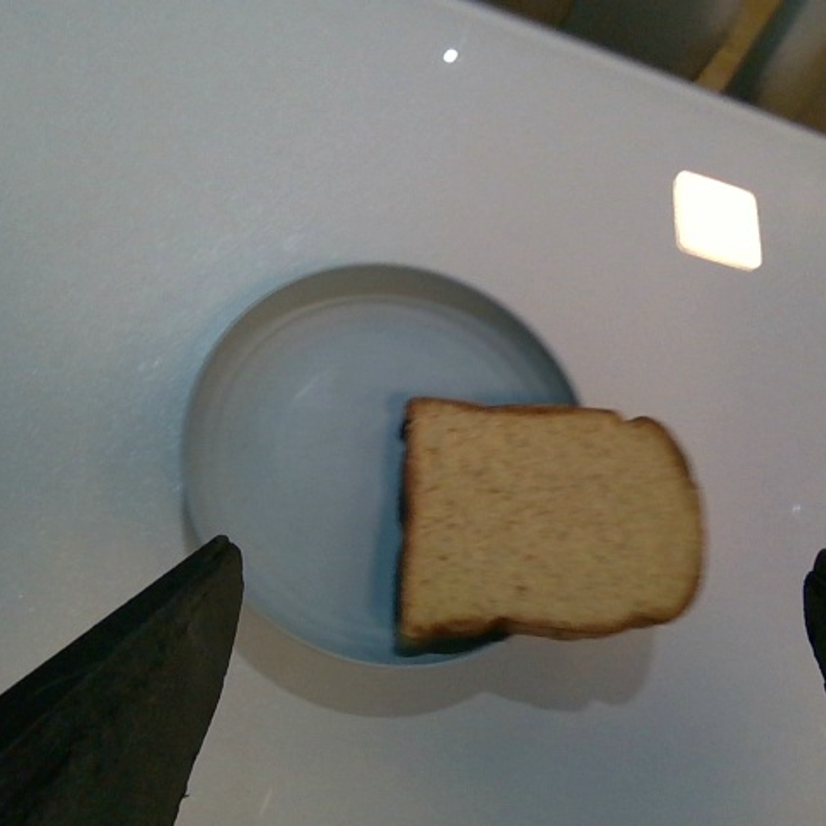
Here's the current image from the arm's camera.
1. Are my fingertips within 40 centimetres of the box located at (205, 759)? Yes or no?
not found
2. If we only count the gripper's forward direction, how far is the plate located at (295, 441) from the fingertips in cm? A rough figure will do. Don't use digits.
twenty centimetres
